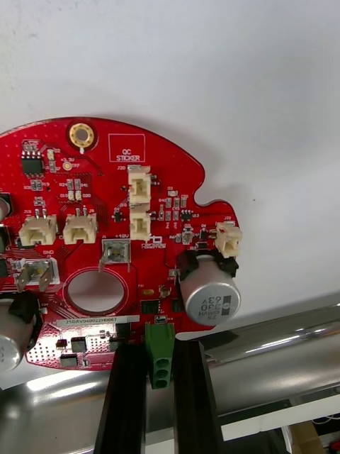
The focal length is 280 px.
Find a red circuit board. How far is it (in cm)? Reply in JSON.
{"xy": [102, 172], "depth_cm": 7.4}
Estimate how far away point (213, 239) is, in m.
0.090
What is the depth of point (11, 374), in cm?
13.0
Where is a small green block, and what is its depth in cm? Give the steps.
Pixel: (159, 344)
Edge pixels: (160, 325), (160, 388)
Apparent size = 388 - 325 = 63 px
Real size ≈ 2.1 cm
Depth = focal length * real size / apparent size = 280 * 2.1 / 63 = 9.3 cm
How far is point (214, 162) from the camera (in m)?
0.092
